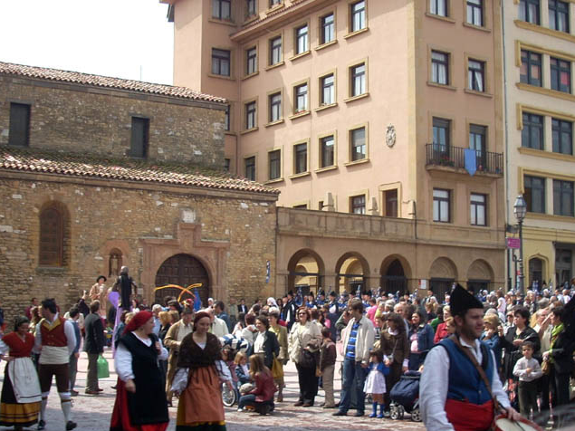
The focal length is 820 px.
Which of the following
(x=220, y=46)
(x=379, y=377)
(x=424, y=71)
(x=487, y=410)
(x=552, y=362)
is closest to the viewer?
(x=487, y=410)

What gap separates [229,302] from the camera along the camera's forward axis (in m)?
32.0

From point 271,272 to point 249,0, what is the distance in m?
19.2

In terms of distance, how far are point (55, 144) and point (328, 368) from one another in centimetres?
2145

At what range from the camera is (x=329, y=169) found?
39259 millimetres

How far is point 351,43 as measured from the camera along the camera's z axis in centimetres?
3909

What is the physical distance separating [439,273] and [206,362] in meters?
27.6

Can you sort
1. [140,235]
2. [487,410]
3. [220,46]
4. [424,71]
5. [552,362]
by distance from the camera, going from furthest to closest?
[220,46] > [424,71] > [140,235] > [552,362] > [487,410]

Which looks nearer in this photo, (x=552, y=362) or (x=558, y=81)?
(x=552, y=362)

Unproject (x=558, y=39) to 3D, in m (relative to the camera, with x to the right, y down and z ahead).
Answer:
(13.64, -8.86, 41.31)

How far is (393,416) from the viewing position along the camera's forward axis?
45.2 feet

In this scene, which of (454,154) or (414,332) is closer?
(414,332)

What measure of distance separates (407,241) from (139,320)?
26.4 m

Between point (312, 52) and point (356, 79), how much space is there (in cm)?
307

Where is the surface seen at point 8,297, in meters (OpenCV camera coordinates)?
(-9.59, 2.82, 28.39)

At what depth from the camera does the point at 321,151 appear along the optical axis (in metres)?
40.1

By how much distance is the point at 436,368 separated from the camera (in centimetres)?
549

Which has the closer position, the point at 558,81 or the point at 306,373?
the point at 306,373

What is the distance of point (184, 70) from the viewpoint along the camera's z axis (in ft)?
152

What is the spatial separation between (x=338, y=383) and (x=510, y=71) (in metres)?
24.5

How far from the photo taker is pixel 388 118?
36760mm

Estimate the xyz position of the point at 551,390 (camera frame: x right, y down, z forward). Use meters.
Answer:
(3.82, 2.53, 11.73)

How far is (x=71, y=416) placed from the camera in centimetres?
1357
